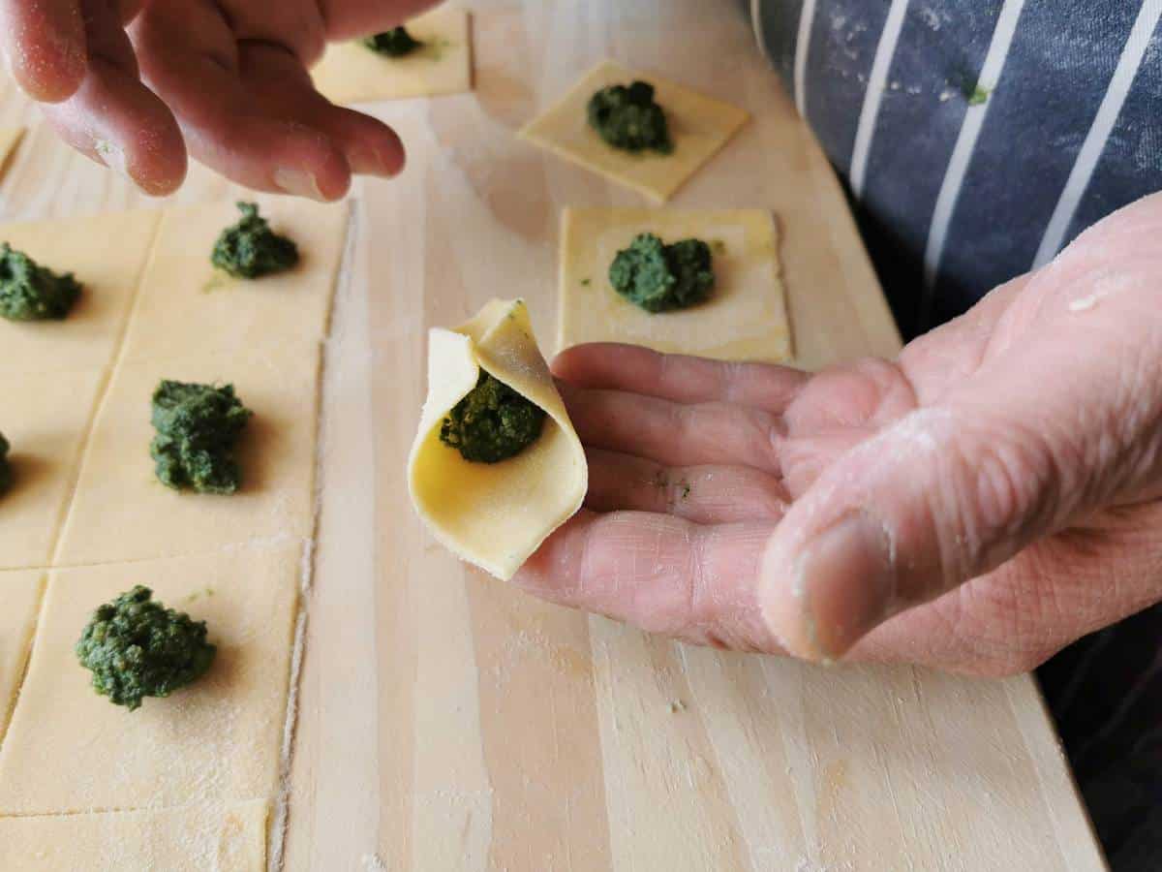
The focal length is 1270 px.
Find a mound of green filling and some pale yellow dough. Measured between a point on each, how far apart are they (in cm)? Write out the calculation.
Mound of green filling: at (141, 649), depth ~ 28.8 cm
Pale yellow dough: at (505, 486), depth ~ 30.0 cm
Difference in the image plane ~ 8.9 cm
Depth difference = 30.0 - 28.8 = 1.2 cm
Total distance = sqrt(difference in the image plane**2 + depth difference**2) = sqrt(8.9**2 + 1.2**2) = 9.0 cm
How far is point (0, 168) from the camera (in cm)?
41.7
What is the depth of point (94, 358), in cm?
36.2
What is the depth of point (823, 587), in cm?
20.9
